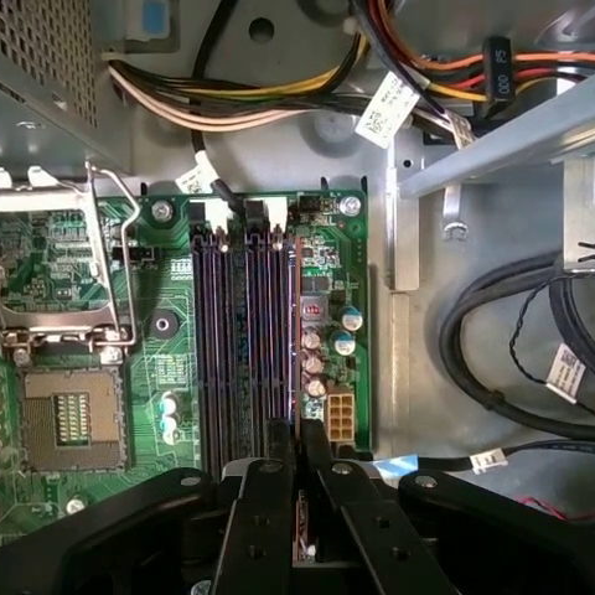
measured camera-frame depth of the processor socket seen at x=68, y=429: 0.19 m
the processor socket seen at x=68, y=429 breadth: 0.04 m
